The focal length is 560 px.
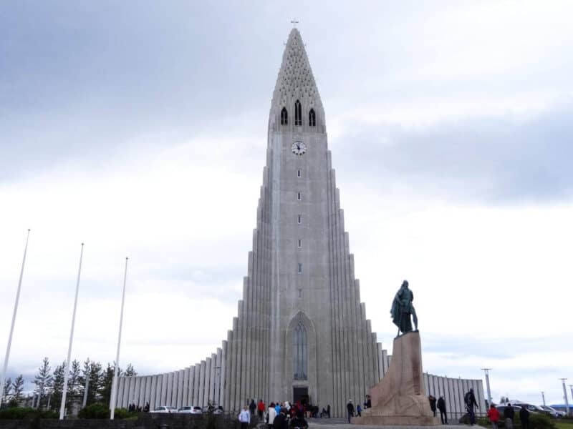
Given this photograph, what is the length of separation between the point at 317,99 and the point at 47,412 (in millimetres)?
38938

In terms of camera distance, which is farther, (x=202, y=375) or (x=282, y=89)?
(x=282, y=89)

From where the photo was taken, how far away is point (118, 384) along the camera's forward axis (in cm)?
5409

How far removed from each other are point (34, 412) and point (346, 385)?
26491 mm

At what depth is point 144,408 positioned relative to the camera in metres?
48.4

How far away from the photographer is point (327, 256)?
52.1 m

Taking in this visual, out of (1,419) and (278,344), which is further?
(278,344)

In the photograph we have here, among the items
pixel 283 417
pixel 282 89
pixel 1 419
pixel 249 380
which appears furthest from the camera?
pixel 282 89

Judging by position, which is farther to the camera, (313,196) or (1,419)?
(313,196)

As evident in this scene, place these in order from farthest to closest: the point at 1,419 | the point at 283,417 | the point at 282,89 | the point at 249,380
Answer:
the point at 282,89
the point at 249,380
the point at 1,419
the point at 283,417

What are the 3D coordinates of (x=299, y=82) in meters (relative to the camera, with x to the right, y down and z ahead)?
(1.34, -14.17, 59.56)

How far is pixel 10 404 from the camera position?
53.9m

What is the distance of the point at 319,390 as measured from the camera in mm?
48031

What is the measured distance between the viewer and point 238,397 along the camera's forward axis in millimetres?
46594

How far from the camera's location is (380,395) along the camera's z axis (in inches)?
1045

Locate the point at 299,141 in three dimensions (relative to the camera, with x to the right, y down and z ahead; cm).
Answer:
(127, -739, 5644)

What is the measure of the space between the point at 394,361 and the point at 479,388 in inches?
1151

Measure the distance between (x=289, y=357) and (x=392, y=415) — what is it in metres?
24.5

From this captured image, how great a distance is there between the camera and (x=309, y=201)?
5419cm

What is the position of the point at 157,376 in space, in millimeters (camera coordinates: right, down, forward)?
(-11861, 14967, 51250)

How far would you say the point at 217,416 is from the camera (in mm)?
24859

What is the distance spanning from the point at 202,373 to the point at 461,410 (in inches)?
943

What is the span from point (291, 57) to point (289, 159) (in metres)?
13.1
